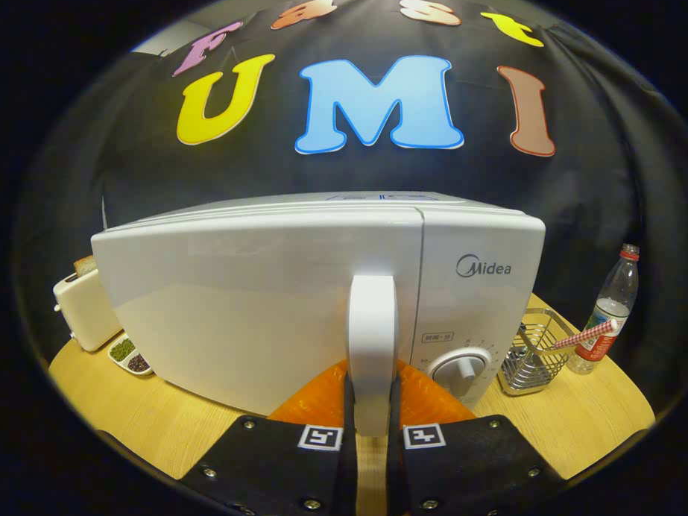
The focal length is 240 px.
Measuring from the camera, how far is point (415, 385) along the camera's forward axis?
0.099m

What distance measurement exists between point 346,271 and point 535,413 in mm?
292

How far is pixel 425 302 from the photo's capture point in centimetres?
11.3

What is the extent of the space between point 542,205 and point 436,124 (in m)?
0.309

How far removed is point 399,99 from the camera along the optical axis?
1.304 ft

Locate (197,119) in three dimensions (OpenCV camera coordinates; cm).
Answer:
(-41.3, -42.7, 46.0)

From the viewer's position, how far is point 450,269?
105 mm

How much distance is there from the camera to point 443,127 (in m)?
0.402

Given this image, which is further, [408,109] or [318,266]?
[408,109]

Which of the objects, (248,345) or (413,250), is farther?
(248,345)

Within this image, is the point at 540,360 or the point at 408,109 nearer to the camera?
the point at 540,360

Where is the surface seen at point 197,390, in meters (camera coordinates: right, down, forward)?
(-0.165, 0.158, 0.190)

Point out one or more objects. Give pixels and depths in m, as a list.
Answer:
- glossy microwave (307,302): 0.121 m

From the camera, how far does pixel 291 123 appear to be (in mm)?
459

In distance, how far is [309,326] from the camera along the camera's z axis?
127 mm

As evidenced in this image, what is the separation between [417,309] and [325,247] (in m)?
0.057

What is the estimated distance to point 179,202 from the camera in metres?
0.533

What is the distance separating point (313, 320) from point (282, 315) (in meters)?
0.018
